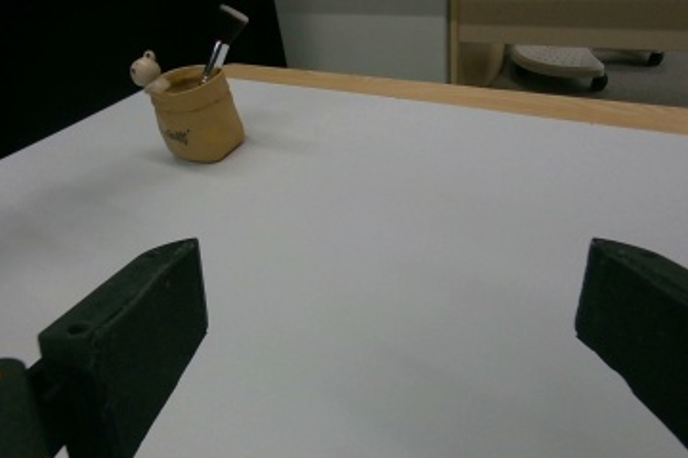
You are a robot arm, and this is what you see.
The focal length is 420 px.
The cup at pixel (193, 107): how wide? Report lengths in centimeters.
7.7 cm
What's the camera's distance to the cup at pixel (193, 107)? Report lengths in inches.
15.2 in
